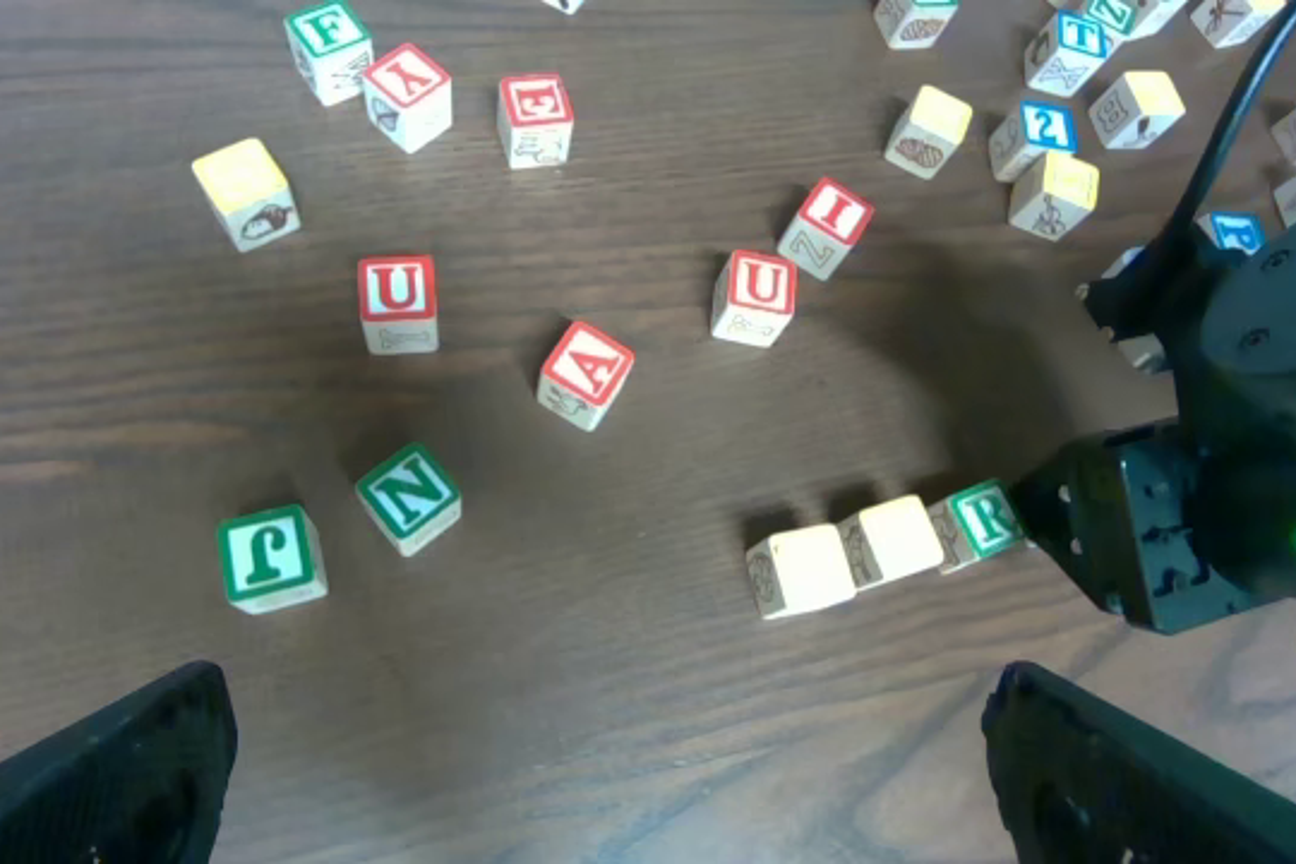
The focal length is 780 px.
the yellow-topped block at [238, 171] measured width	0.029 m
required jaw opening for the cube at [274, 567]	0.032 m
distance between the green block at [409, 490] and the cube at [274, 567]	0.053 m
